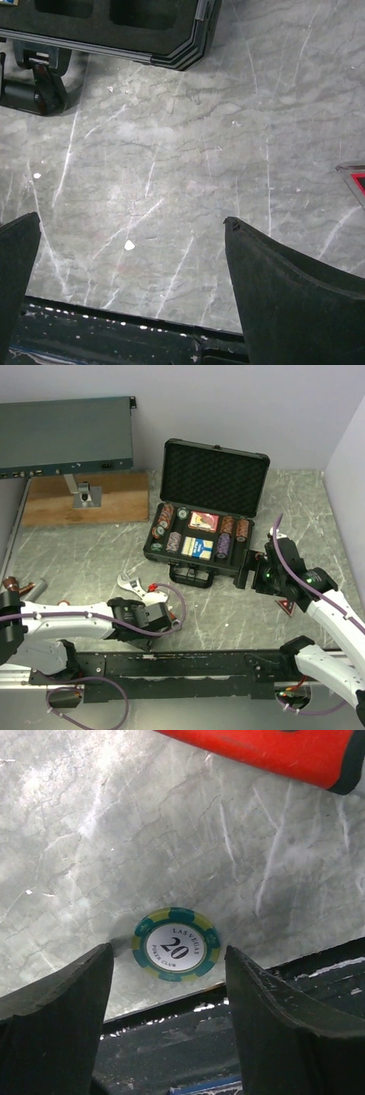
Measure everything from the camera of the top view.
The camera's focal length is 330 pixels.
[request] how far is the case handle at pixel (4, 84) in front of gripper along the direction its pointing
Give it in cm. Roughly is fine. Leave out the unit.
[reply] 15
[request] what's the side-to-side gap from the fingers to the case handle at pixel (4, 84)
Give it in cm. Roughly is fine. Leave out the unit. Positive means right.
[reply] -11
